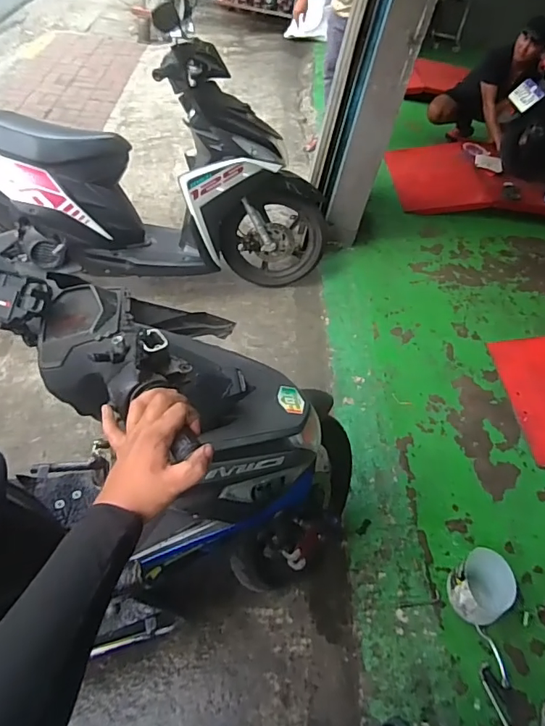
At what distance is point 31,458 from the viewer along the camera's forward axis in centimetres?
177.6

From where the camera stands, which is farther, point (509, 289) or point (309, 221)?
point (509, 289)

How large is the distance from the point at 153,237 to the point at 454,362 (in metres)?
1.415

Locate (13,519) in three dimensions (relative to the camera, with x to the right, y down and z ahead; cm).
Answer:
(-56.0, 33.3, 110.7)

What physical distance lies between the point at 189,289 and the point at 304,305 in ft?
1.788

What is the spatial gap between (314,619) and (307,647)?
0.225ft

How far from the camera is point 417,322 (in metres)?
2.132

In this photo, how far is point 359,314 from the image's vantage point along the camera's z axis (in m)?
2.120

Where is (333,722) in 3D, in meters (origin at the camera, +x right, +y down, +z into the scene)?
(0.156, 0.888, 1.302)

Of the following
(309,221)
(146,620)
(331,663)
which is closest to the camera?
(146,620)

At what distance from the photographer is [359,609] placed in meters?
1.436

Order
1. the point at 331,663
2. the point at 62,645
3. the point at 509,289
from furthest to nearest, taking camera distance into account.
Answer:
the point at 509,289 > the point at 331,663 > the point at 62,645

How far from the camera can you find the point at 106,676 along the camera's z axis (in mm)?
1361

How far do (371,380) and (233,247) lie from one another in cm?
83.3

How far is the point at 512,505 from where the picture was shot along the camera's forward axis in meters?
1.661

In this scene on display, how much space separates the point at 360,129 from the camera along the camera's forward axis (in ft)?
6.310

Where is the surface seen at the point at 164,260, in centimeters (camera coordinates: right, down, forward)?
(-44.2, -42.7, 197.2)

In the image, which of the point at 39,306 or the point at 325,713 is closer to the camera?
the point at 39,306

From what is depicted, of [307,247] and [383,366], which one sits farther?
[307,247]

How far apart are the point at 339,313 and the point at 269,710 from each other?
1.399m

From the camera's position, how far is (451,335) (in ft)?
6.954

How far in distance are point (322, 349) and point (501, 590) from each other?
1.026 metres

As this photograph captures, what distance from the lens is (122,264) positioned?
1.927m
